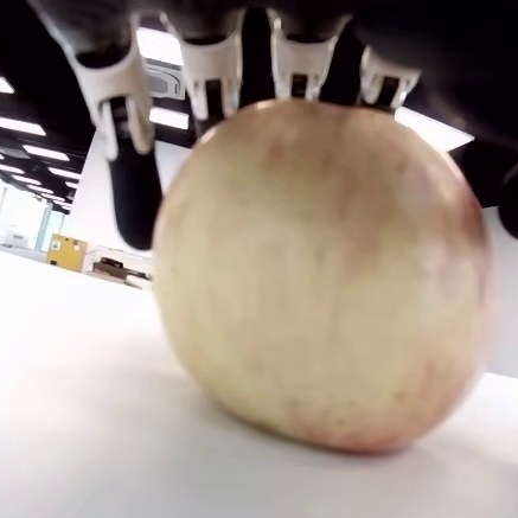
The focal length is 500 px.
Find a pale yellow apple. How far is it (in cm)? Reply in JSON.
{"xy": [326, 299], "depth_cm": 7.1}
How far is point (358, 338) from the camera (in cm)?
7.1
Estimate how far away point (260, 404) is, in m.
0.080
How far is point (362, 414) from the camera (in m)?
0.075
